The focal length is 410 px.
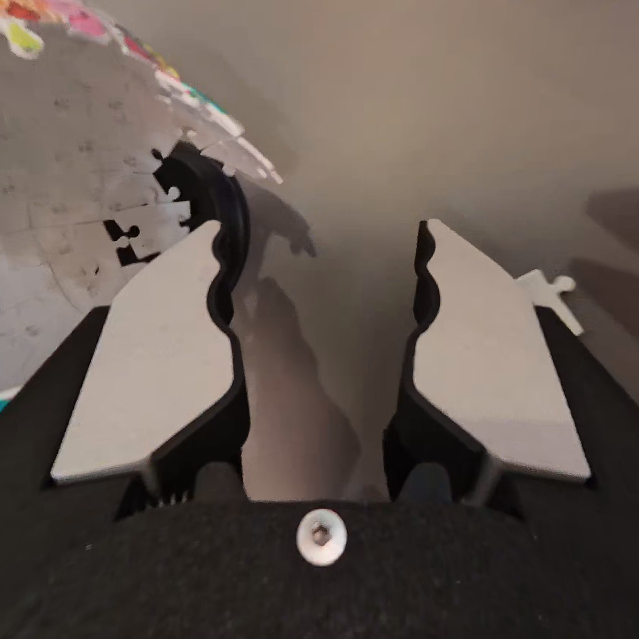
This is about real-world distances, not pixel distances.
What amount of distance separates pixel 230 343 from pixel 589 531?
0.063 metres

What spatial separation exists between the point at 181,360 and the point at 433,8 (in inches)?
6.81

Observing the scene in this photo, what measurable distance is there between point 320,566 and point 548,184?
0.501 feet

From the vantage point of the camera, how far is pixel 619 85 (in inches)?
5.45

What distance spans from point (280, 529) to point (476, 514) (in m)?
0.024

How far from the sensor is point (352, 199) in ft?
0.547

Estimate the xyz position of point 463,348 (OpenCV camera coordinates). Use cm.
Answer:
(2.8, 0.5, 8.1)

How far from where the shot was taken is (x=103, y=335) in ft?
0.278

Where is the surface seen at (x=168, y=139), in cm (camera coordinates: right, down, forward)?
(-5.3, -6.4, 13.7)

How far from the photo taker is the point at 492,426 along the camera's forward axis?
6.9 cm

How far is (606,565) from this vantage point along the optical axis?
0.180 ft

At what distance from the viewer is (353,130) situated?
16.4 centimetres

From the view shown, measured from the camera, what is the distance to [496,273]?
3.88 inches

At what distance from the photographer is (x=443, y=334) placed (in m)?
0.084

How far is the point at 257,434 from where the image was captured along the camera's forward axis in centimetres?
18.3

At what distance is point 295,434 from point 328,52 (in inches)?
6.52

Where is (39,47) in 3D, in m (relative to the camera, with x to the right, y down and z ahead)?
(-0.056, -0.054, 0.074)
